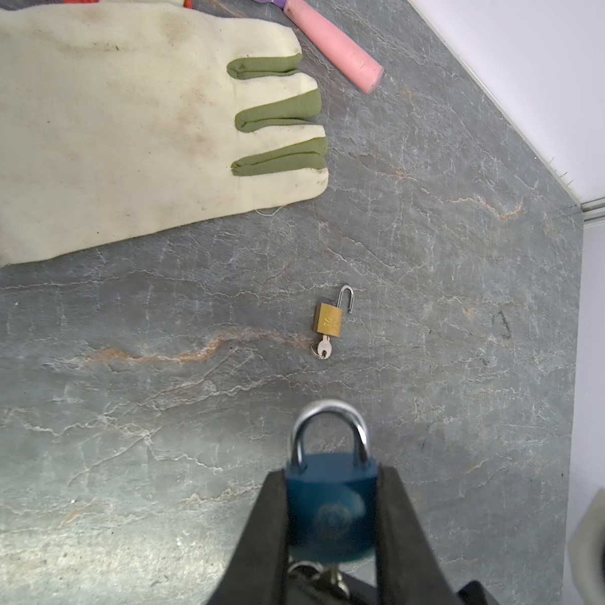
Question: If someone dragged the blue padlock located at [333, 482] to the cream glove, would that drag bring the object closer to the camera or farther from it?
Answer: farther

Question: Taking the cream glove as the fixed target, in which direction, right or left, must the brass padlock located at [329, 313] travel within the frame?
Answer: left

Question: In terms of the image's left and right, which way does the cream glove go to reach the blue padlock located at [333, 482]?
Answer: right

Question: Is the cream glove located up or down from the brass padlock located at [329, 313], as seen in the picture?
Answer: up

Question: is the blue padlock located at [333, 482] farther from the camera than the brass padlock located at [329, 313] or closer? one word please
Answer: closer

Question: Is the blue padlock located at [333, 482] too wide to fit between gripper fingers opened all the way to 0.043 metres? Reply YES or NO.
Answer: NO

